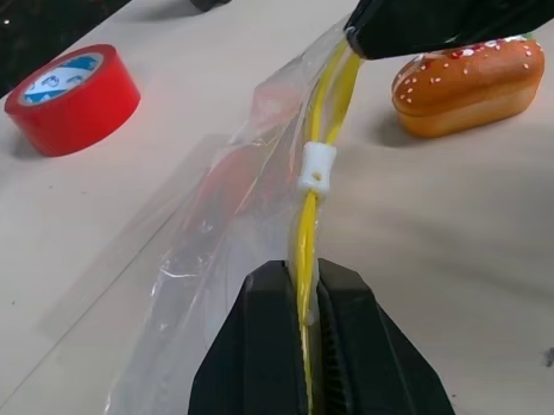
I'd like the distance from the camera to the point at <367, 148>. 26.7cm
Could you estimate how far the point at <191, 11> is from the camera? 54.5cm
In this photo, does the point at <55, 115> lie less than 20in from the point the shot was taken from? yes
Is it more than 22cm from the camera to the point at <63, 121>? yes
